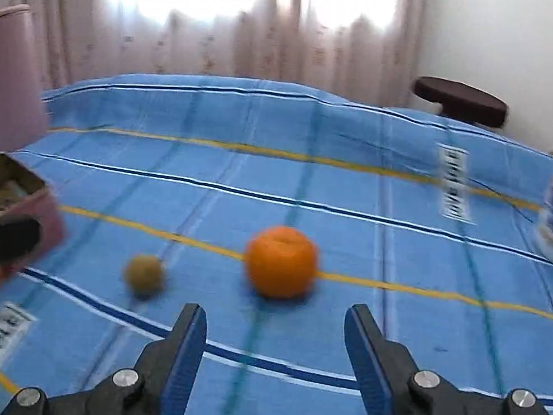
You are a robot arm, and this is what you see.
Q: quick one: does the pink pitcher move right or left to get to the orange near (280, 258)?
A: right
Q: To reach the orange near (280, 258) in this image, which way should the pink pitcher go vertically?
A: down
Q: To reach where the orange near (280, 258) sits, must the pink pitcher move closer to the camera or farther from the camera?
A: closer
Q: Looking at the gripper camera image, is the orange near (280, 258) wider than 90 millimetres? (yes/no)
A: No
